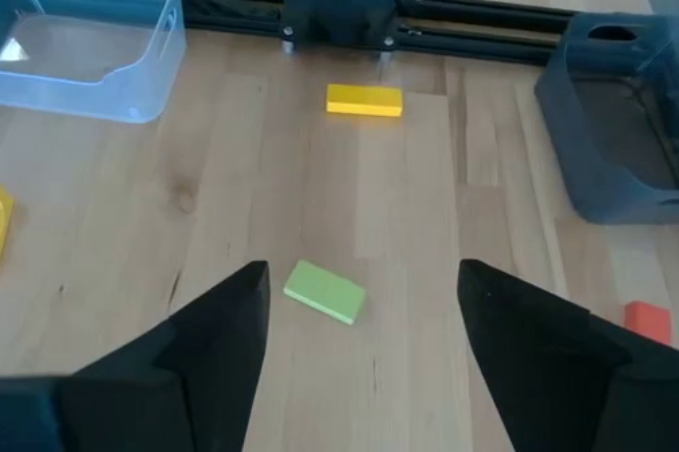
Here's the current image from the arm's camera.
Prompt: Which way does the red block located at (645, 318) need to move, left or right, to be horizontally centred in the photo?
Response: left

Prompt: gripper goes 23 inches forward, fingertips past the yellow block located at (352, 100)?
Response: yes

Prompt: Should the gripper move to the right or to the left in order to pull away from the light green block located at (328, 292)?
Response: right

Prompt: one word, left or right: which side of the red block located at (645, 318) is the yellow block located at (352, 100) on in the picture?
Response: left

